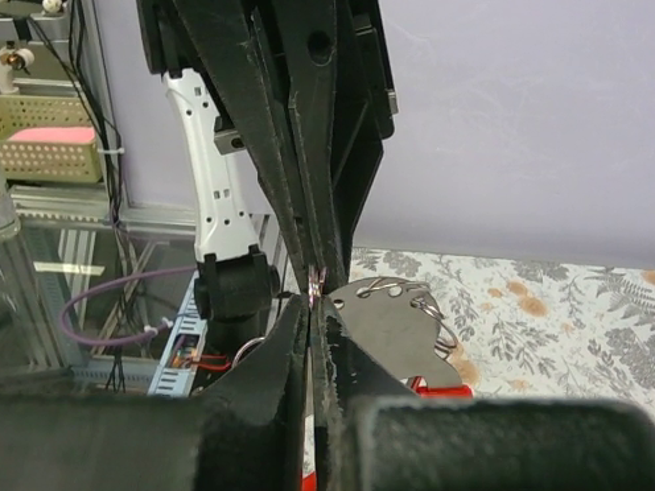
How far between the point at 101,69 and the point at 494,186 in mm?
629

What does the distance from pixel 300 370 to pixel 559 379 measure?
63.5 centimetres

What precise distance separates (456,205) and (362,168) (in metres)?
0.687

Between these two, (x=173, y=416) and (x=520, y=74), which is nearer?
(x=173, y=416)

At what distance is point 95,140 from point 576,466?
87.5 centimetres

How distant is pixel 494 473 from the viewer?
0.032 m

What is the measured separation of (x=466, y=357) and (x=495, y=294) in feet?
0.466

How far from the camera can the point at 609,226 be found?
87.8 centimetres

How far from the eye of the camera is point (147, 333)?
25.21 inches

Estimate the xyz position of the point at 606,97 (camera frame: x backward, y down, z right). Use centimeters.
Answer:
(-75.2, -21.6, 40.6)

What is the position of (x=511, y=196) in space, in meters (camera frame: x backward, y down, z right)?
(-0.851, -0.081, 0.301)

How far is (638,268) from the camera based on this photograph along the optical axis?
841mm

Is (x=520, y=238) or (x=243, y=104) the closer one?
(x=243, y=104)

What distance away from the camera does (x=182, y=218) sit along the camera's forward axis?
34.05 inches

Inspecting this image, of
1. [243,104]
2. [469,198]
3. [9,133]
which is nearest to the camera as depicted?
[243,104]

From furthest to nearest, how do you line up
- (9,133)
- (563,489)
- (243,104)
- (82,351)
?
(9,133)
(82,351)
(243,104)
(563,489)

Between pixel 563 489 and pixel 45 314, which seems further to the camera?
pixel 45 314

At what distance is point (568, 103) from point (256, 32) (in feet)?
2.381

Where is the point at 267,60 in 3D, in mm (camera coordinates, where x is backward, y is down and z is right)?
(-156, -57, -18)

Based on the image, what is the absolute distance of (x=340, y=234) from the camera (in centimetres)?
18.2

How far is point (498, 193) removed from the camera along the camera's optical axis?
850 mm

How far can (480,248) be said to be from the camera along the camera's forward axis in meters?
0.914

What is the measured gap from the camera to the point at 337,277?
16.8cm
